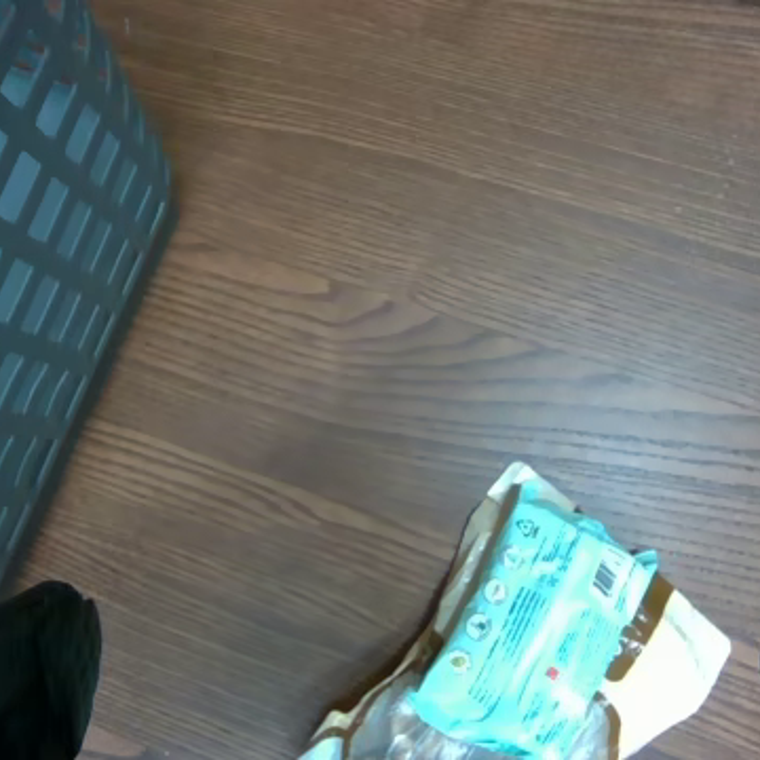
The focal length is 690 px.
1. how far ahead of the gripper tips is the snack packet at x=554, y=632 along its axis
Approximately 17.6cm.
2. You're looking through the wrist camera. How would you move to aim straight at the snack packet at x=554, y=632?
That's 6.7cm to the right and 18.5cm down.
